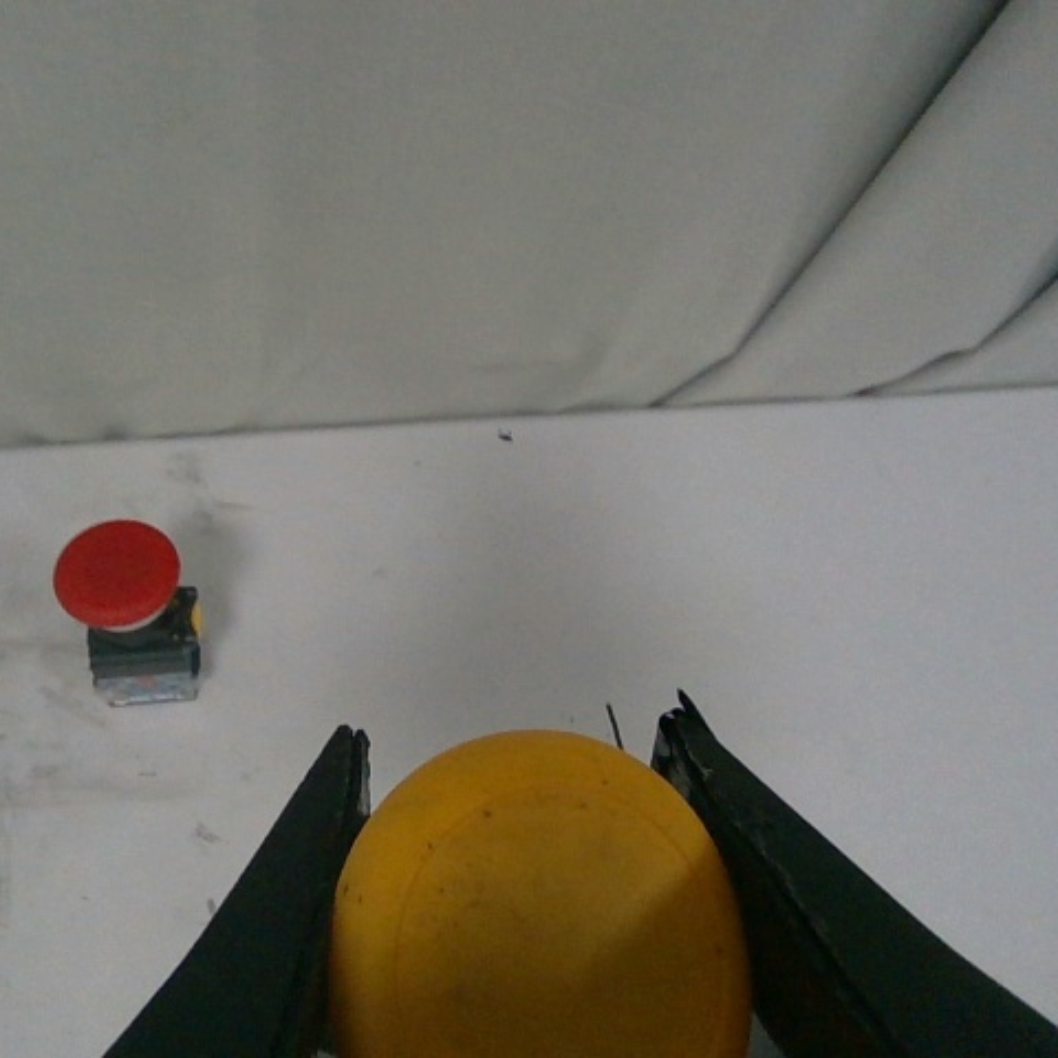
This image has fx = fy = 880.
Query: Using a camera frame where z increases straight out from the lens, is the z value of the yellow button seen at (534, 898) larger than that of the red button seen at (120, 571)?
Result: no
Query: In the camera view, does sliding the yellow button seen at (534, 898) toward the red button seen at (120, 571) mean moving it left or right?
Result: left
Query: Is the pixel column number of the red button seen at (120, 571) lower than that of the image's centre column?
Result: yes
